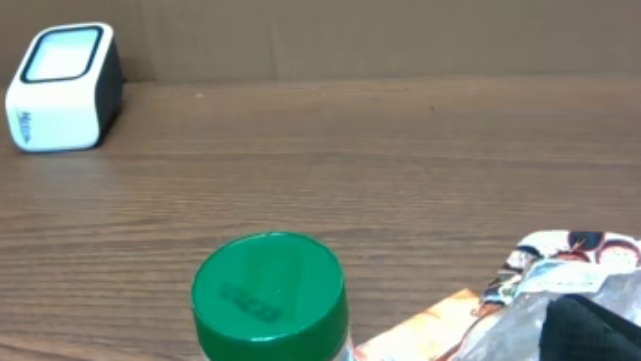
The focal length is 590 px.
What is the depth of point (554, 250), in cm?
30.8
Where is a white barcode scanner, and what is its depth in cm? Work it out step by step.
Position in the image: (62, 97)
Edge pixels: (10, 87), (121, 87)
Size in pixels = 121 − 10 = 111 px
Physical size ≈ 10.6 cm
Depth = focal length × physical size ÷ size in pixels = 590 × 10.6 ÷ 111 = 56.3 cm
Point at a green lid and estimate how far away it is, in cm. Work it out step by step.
Position in the image: (270, 301)
Edge pixels: (196, 318), (344, 296)
Size in pixels = √((344 − 196)² + (318 − 296)²) = 150 px
Physical size ≈ 6.1 cm
Depth = focal length × physical size ÷ size in pixels = 590 × 6.1 ÷ 150 = 24.0 cm
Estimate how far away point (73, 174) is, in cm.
52.9
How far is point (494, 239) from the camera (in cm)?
38.1
